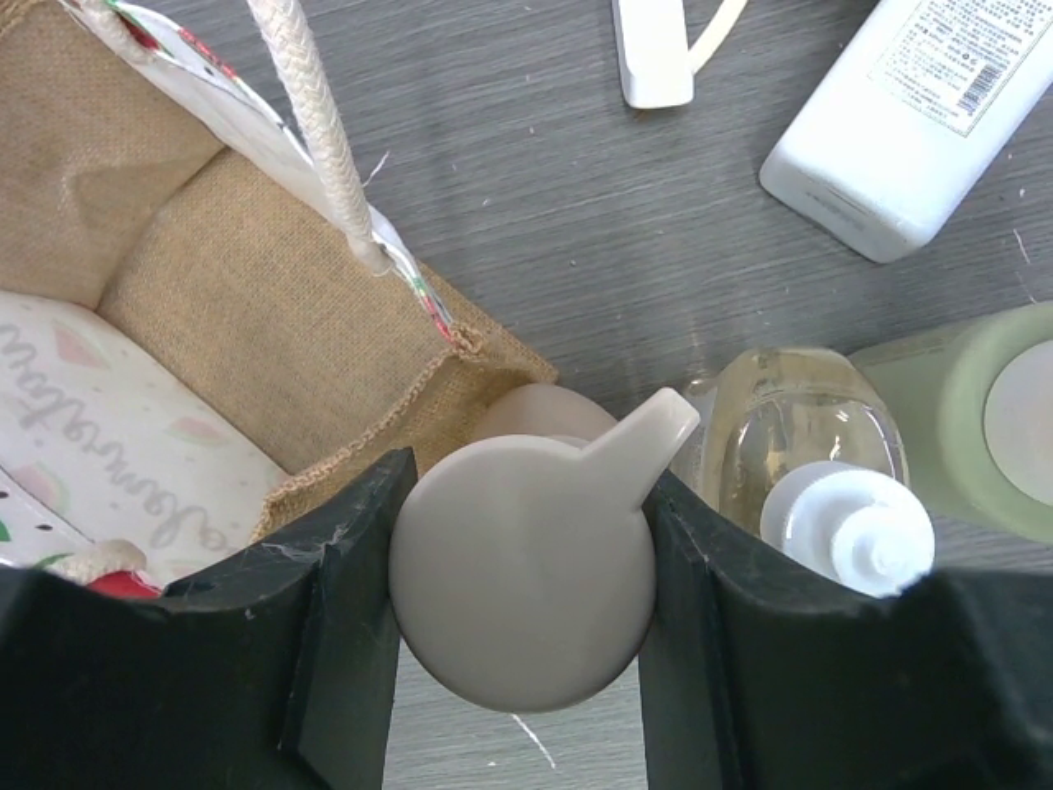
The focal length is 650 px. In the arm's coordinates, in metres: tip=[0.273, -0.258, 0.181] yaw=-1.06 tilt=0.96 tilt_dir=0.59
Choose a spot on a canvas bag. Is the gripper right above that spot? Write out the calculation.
Canvas bag: at (213, 313)
Where the gripper would land: (517, 472)
Gap right in the image ≈ -0.184 m
Gap up in the image ≈ 0.073 m
Image right, in the arm's axes = (cos(yaw), sin(yaw)) = (cos(-1.06), sin(-1.06)) = (0.489, -0.872)
Image up, in the arm's axes = (-sin(yaw), cos(yaw)) = (0.872, 0.489)
Move = gap right * image right + gap up * image up = -0.184 * (0.489, -0.872) + 0.073 * (0.872, 0.489) = (-0.026, 0.196) m
Goal = tip + move = (0.273, -0.258) + (-0.026, 0.196) = (0.247, -0.062) m
Length of the move = sqrt((-0.026)^2 + 0.196^2) = 0.198 m
Lined up (within 0.02 m)? 0.198 >= 0.02, so no
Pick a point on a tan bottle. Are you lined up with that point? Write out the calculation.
Tan bottle: at (519, 570)
Where the gripper would land: (517, 472)
Gap right in the image ≈ 0.005 m
Gap up in the image ≈ -0.015 m
Image right, in the arm's axes = (cos(yaw), sin(yaw)) = (cos(-1.06), sin(-1.06)) = (0.489, -0.872)
Image up, in the arm's axes = (-sin(yaw), cos(yaw)) = (0.872, 0.489)
Move = gap right * image right + gap up * image up = 0.005 * (0.489, -0.872) + (-0.015) * (0.872, 0.489) = (-0.011, -0.012) m
Goal = tip + move = (0.273, -0.258) + (-0.011, -0.012) = (0.262, -0.270) m
Length of the move = sqrt((-0.011)^2 + (-0.012)^2) = 0.016 m
Lined up (within 0.02 m)? 0.016 < 0.02, so yes
